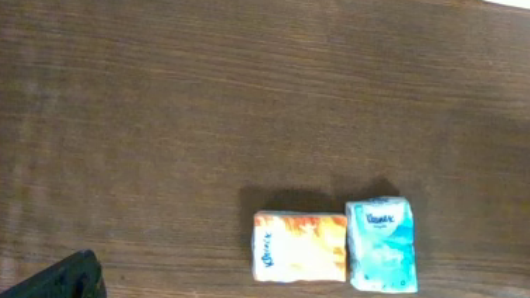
Q1. Would you say the small teal packet @ column 378, row 217 is less than 40 centimeters from the gripper's fingertips? Yes or no?
A1. Yes

